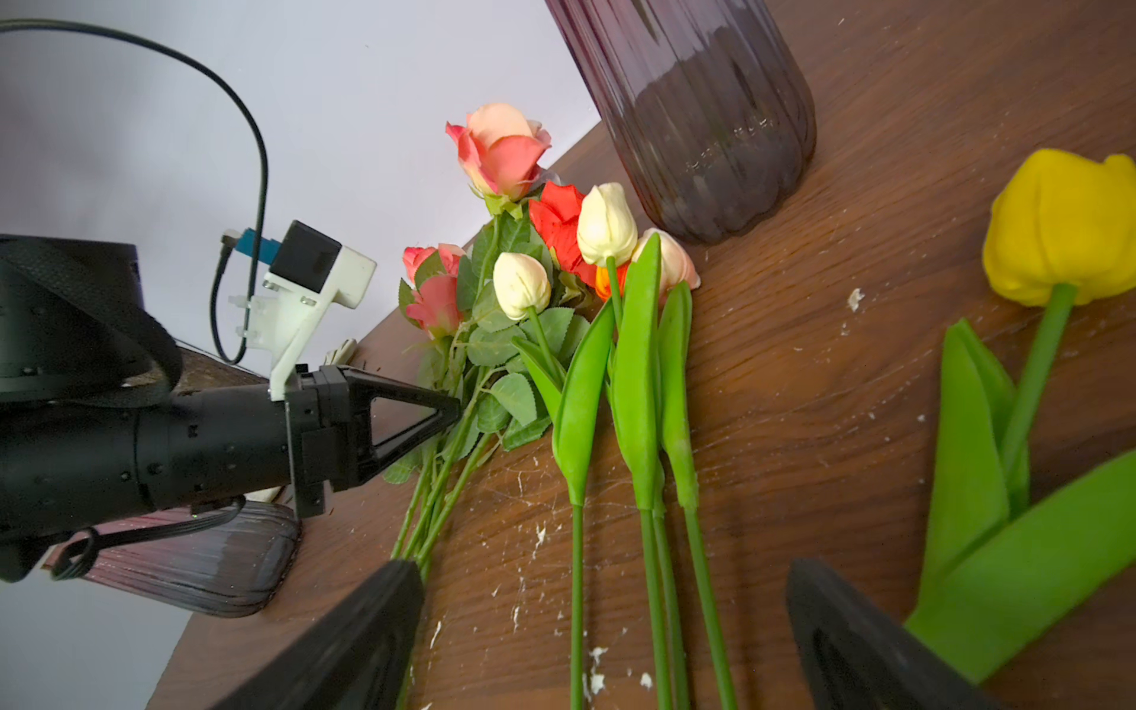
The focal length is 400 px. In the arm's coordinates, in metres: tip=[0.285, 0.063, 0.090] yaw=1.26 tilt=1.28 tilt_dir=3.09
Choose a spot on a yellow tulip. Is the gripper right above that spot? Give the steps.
Yellow tulip: at (1047, 228)
Spot straight below the gripper: (746, 636)
Gap right in the picture ≈ 0.125 m
Gap up in the picture ≈ 0.080 m
Picture right, in the arm's axes = (cos(yaw), sin(yaw)) = (cos(1.26), sin(1.26)) = (0.306, 0.952)
Picture up, in the arm's axes = (-sin(yaw), cos(yaw)) = (-0.952, 0.306)
Move = gap right × picture right + gap up × picture up = 0.125 × (0.306, 0.952) + 0.080 × (-0.952, 0.306) = (-0.038, 0.143) m
Target = tip + move = (0.285, 0.063) + (-0.038, 0.143) = (0.247, 0.206) m
Length of the move = √((-0.038)² + 0.143²) = 0.148 m
Lined up (within 0.02 m)? 0.148 ≥ 0.02, so no
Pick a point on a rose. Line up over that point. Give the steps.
Rose: at (503, 144)
Spot straight below the gripper: (746, 636)
Gap right in the picture ≈ -0.062 m
Gap up in the picture ≈ 0.271 m
Picture right, in the arm's axes = (cos(yaw), sin(yaw)) = (cos(1.26), sin(1.26)) = (0.306, 0.952)
Picture up, in the arm's axes = (-sin(yaw), cos(yaw)) = (-0.952, 0.306)
Move = gap right × picture right + gap up × picture up = -0.062 × (0.306, 0.952) + 0.271 × (-0.952, 0.306) = (-0.277, 0.024) m
Target = tip + move = (0.285, 0.063) + (-0.277, 0.024) = (0.008, 0.087) m
Length of the move = √((-0.277)² + 0.024²) = 0.278 m
Lined up to begin with (within 0.02 m)? 0.278 ≥ 0.02, so no
